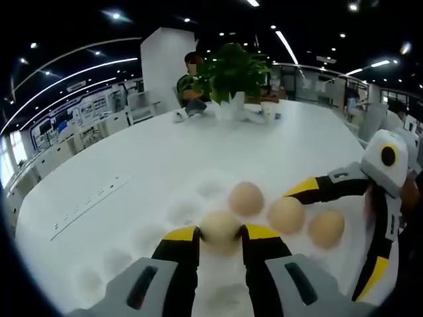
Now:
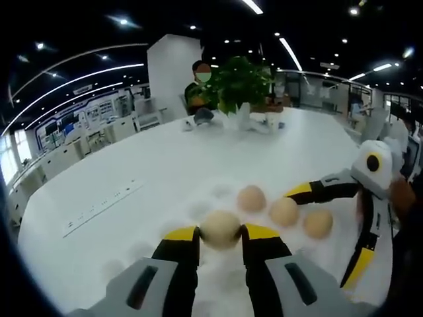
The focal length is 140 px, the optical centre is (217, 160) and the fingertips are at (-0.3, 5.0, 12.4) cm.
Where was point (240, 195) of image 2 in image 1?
[234, 192]
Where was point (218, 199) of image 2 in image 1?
[209, 196]
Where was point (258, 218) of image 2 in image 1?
[256, 221]
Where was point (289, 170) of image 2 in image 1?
[288, 164]
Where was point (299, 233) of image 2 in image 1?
[305, 241]
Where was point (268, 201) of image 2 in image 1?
[267, 200]
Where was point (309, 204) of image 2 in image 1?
[315, 203]
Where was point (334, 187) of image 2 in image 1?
[343, 183]
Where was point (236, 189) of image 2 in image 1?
[229, 186]
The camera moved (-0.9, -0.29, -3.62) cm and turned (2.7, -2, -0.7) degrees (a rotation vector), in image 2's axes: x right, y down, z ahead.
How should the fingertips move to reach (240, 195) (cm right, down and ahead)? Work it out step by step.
In image 1: (234, 192)
Lens distortion: small
Without the rotation = (234, 192) rotated by (-2.7, 2, 0.7) degrees = (239, 199)
Parallax in y = 199 - 195 = 4 px, too small to triangulate
Estimated depth ≈ 19.0 cm
Right of the camera = (x - centre x) × depth / focal length = (240 - 217) × 19.0 / 140 = 3.1 cm
Down from the camera = (y - centre y) × depth / focal length = (195 - 160) × 19.0 / 140 = 4.8 cm
From the fingertips = (right, down, depth) - fingertips = (3.1, 4.8, 19.0) - (-0.3, 5.0, 12.4) = (3.4, -0.2, 6.6) cm
If I closed now, would that point be between the fingertips? no
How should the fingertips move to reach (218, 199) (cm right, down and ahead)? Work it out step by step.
In image 1: (209, 196)
Lens distortion: small
Without the rotation = (209, 196) rotated by (-2.7, 2, 0.7) degrees = (213, 203)
Parallax in x = 213 - 218 = -5 px, too small to triangulate
Estimated depth ≈ 20.9 cm
Right of the camera = (x - centre x) × depth / focal length = (218 - 217) × 20.9 / 140 = 0.1 cm
Down from the camera = (y - centre y) × depth / focal length = (199 - 160) × 20.9 / 140 = 5.8 cm
From the fingertips = (right, down, depth) - fingertips = (0.1, 5.8, 20.9) - (-0.3, 5.0, 12.4) = (0.4, 0.8, 8.5) cm
If I closed now, would that point be between the fingertips? no
